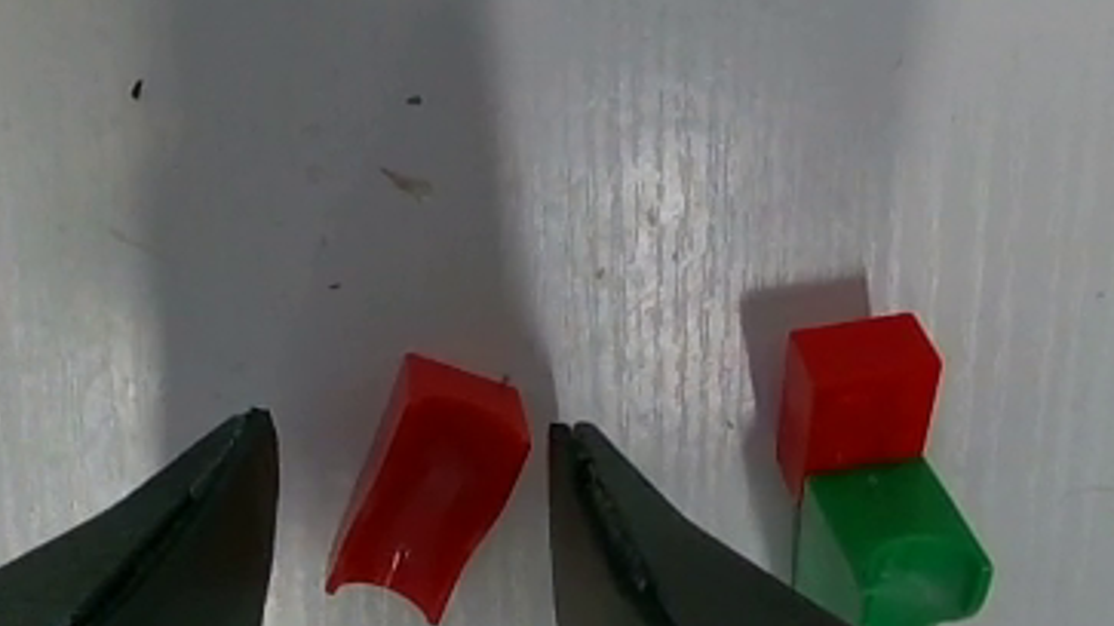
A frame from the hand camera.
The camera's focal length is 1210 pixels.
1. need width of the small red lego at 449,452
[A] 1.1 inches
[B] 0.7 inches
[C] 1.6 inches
[B]
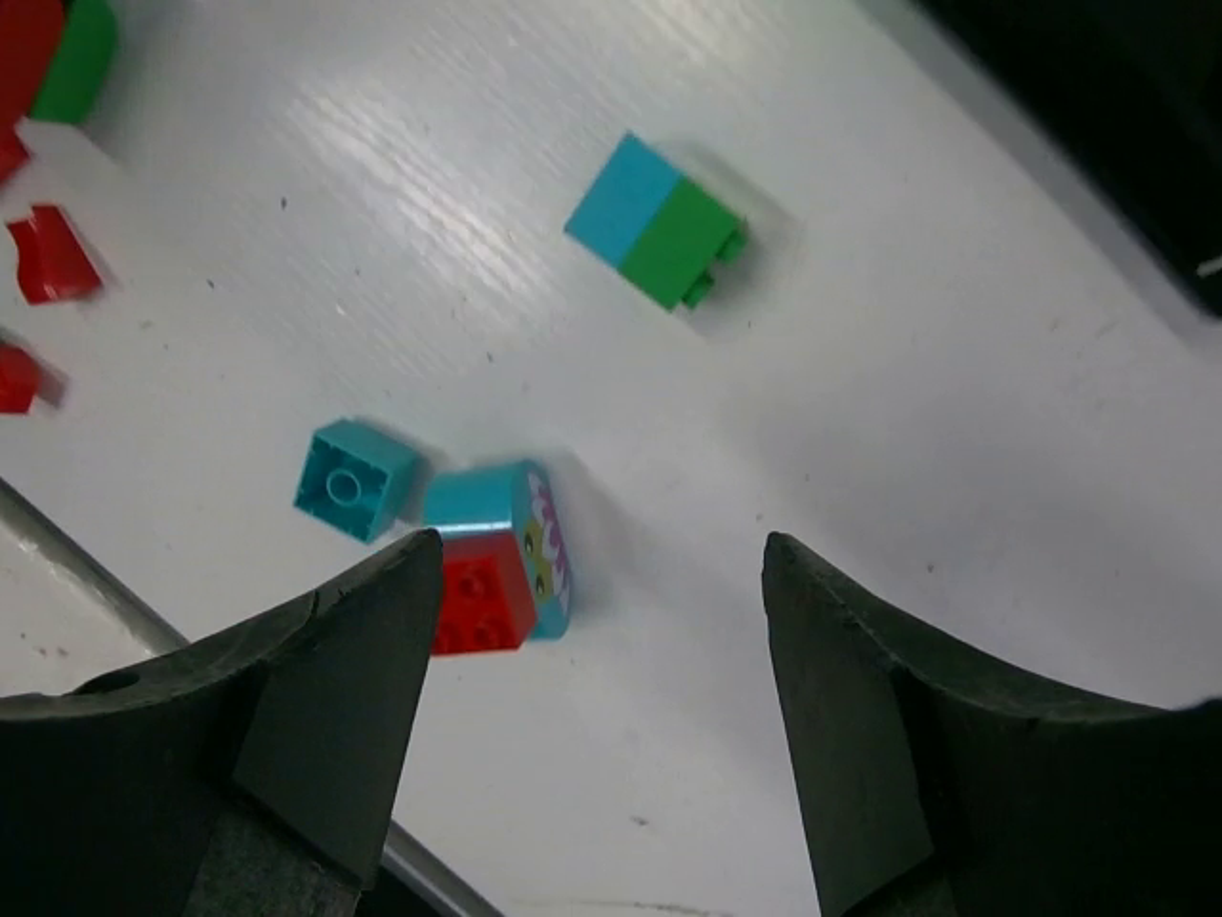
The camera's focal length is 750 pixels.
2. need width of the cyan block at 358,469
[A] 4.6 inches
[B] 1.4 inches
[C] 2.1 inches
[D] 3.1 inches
[B]
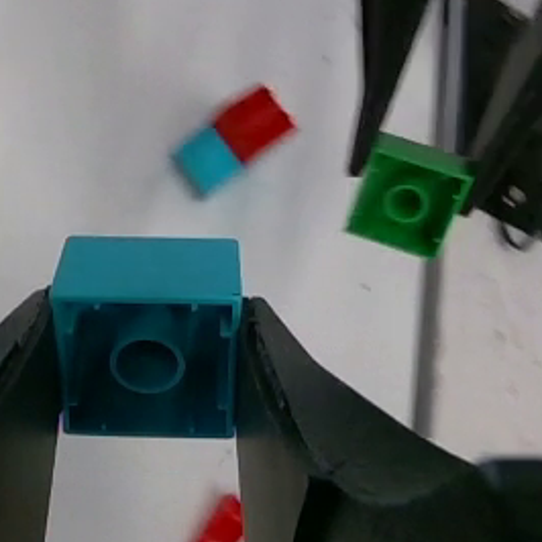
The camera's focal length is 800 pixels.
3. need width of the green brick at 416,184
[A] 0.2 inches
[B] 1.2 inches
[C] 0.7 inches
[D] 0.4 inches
[B]
